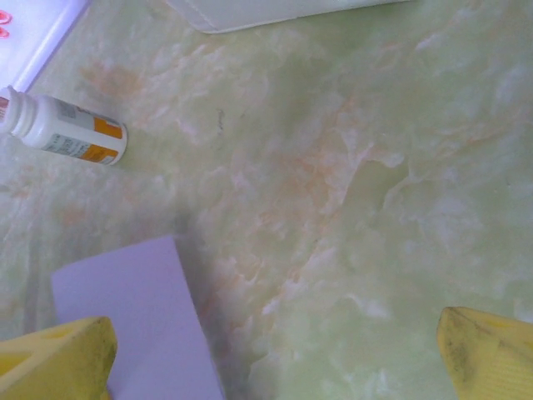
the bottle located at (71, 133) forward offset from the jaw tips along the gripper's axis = 228 mm.
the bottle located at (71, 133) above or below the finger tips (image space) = Above.
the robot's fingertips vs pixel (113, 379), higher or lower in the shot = Higher.
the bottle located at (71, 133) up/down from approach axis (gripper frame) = Up by 3 mm.
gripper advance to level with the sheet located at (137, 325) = 91 mm.
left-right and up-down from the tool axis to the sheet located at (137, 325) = Left by 89 mm, down by 93 mm.
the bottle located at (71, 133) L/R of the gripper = Left.
